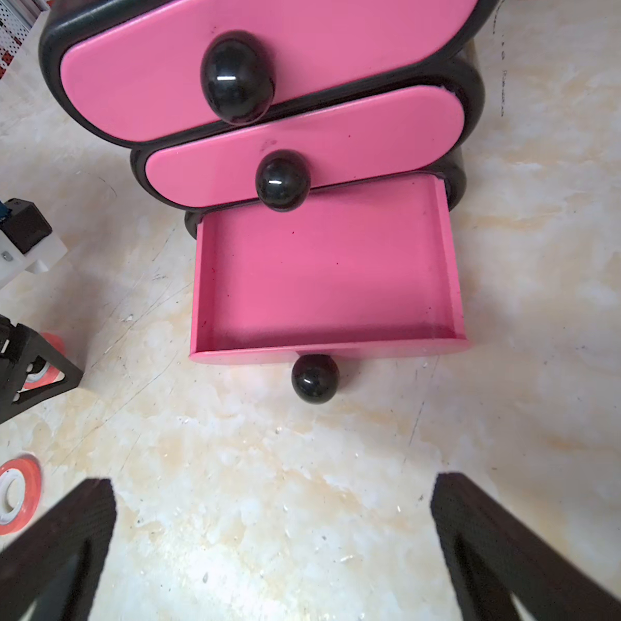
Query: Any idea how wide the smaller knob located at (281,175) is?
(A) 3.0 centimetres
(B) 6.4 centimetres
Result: A
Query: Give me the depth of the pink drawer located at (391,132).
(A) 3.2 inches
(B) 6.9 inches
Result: B
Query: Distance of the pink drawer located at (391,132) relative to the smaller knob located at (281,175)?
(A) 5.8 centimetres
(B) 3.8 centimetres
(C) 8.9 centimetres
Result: A
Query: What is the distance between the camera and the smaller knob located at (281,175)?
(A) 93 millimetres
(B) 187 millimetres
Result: B
